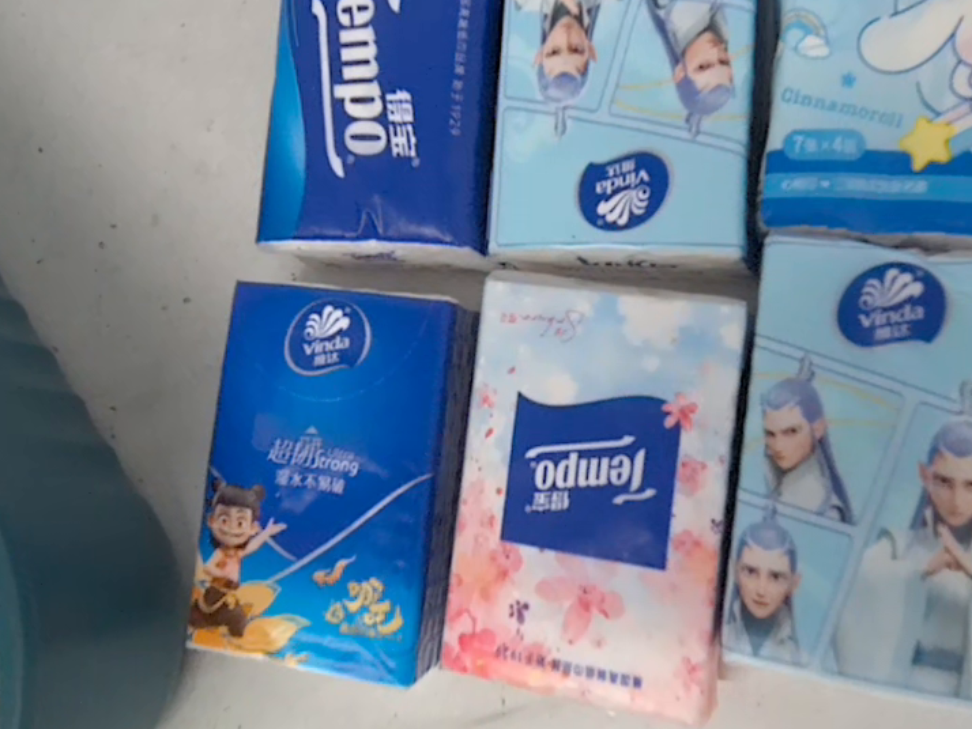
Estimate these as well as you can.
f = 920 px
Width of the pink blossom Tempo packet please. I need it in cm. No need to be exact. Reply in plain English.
About 5 cm.
